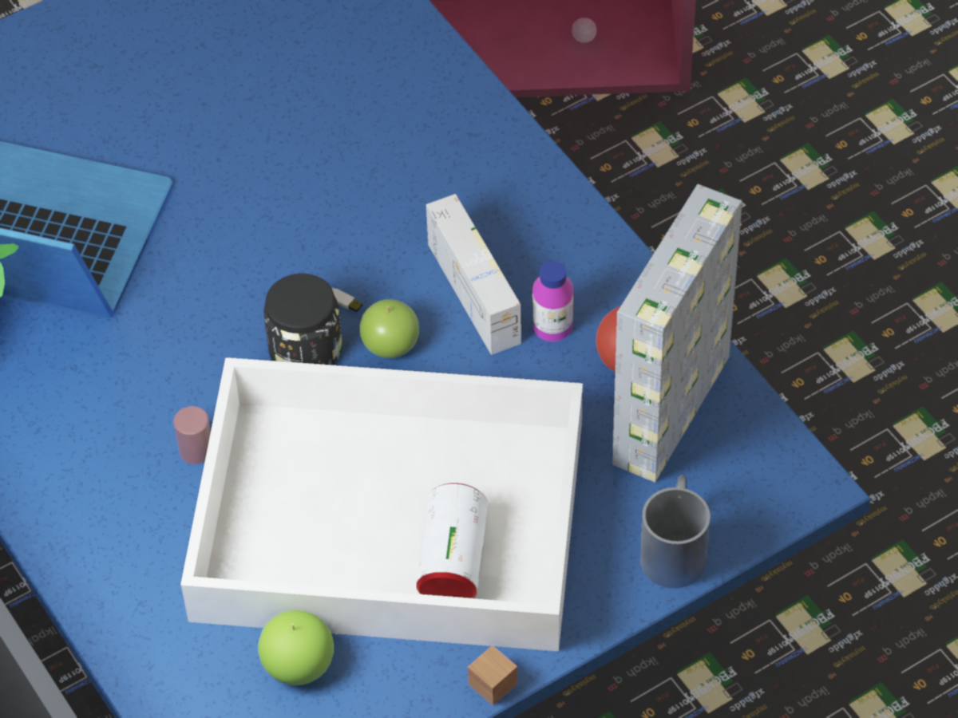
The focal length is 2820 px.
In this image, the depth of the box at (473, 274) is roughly 3.21 metres.
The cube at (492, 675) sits 2.95 metres from the camera.
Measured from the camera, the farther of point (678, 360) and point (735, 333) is point (735, 333).
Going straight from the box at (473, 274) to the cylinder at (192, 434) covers 0.37 metres.
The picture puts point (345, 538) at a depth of 3.09 metres.
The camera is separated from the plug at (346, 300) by 3.28 metres.
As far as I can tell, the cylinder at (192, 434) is 3.11 metres from the camera.
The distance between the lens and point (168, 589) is 3.06 metres.
